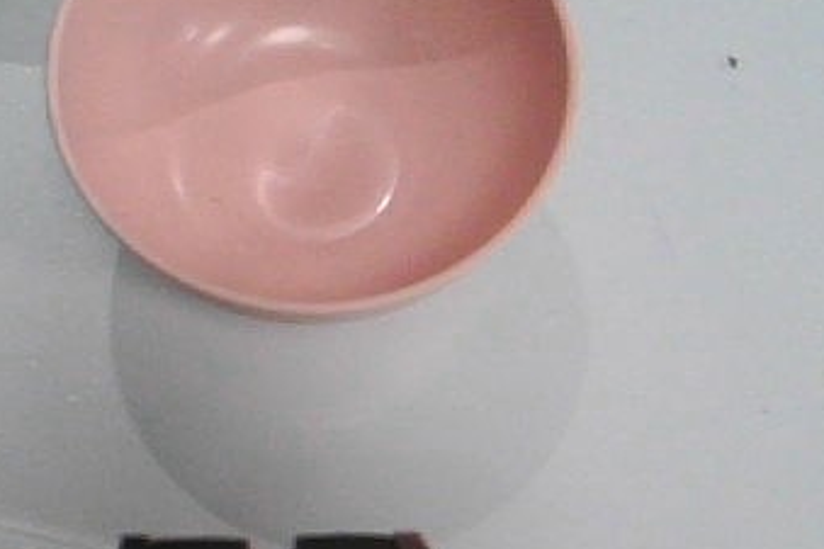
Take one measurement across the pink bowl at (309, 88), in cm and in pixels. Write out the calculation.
Physical size ≈ 13.3 cm
Opposite edges: (49, 83), (572, 83)
Apparent size = 572 − 49 = 523 px
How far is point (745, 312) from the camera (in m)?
0.342
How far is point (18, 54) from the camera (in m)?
0.375
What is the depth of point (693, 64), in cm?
36.9
